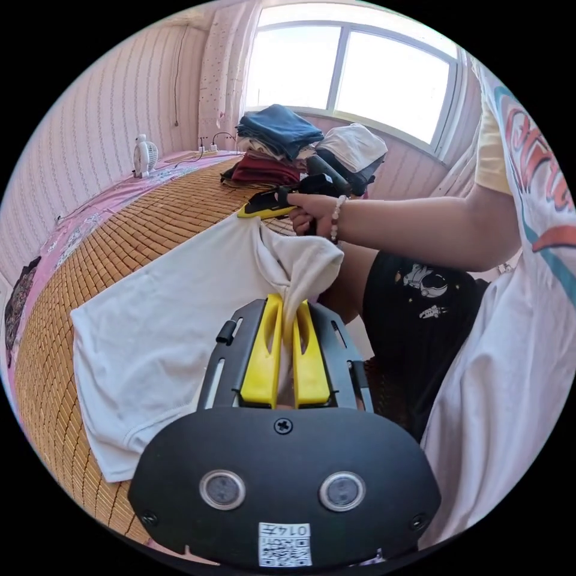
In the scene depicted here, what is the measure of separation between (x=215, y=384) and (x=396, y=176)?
1952 mm

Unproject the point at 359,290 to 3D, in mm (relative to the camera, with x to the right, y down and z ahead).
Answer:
(136, -6, 318)

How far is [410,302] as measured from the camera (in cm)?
21.3

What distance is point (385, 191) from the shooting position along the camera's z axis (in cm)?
138.0

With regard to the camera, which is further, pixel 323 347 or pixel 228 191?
pixel 228 191

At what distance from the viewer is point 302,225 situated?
26.8 centimetres

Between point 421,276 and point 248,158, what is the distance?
688 mm

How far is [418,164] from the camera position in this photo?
3.326 ft

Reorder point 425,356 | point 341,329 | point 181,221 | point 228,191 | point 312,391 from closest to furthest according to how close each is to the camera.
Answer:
point 312,391
point 341,329
point 425,356
point 181,221
point 228,191

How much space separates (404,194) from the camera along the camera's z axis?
1321mm

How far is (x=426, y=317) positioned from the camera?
0.185 m

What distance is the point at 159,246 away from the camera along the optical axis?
345mm

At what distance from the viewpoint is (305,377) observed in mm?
67

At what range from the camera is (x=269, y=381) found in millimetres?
65

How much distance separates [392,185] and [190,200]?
5.764ft

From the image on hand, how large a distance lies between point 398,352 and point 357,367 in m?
0.214

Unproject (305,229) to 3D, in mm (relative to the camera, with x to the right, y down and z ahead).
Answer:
(24, -105, 268)

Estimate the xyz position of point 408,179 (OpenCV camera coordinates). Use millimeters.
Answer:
(1142, -1104, 1177)

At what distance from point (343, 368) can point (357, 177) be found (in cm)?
72.9

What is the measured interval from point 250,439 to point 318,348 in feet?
0.170

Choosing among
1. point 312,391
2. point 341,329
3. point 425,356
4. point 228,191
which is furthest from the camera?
point 228,191

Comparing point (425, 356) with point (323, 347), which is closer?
point (323, 347)

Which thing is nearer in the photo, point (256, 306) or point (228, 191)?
point (256, 306)
